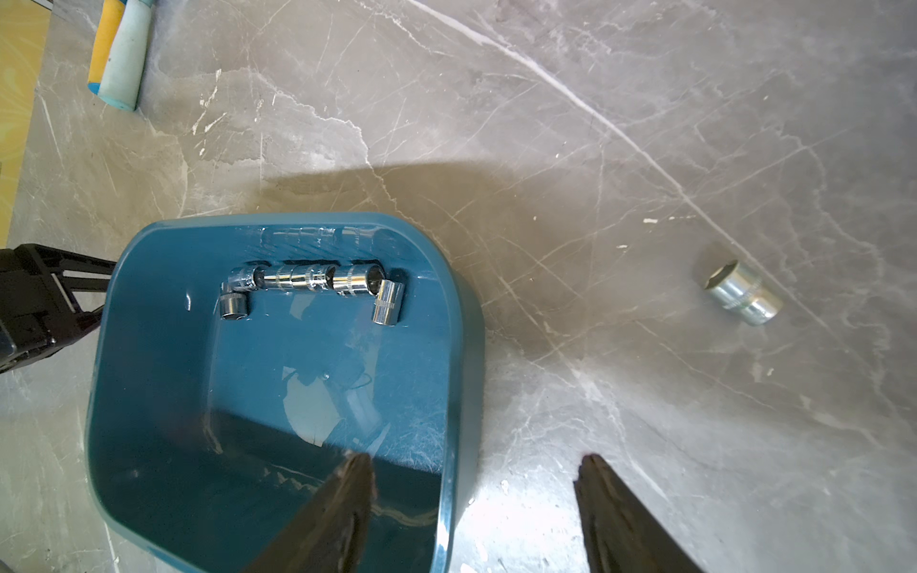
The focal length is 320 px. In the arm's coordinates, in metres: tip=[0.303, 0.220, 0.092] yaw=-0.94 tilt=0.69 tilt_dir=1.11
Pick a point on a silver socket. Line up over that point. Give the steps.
Silver socket: at (737, 287)
Spot straight below the gripper: (521, 410)
Error right in the picture ≈ 0.093 m
Error up in the picture ≈ 0.057 m
Picture right, in the arm's axes = (cos(yaw), sin(yaw)) = (cos(-0.94), sin(-0.94)) = (0.590, -0.808)
Picture up, in the arm's axes = (-sin(yaw), cos(yaw)) = (0.808, 0.590)
Move = error right × picture right + error up × picture up = 0.093 × (0.590, -0.808) + 0.057 × (0.808, 0.590) = (0.101, -0.042) m
New position = tip + move = (0.303, 0.220) + (0.101, -0.042) = (0.404, 0.178) m
Length of the move = √(0.101² + (-0.042)²) = 0.109 m
Lined up to begin with (within 0.02 m)? 0.109 ≥ 0.02, so no
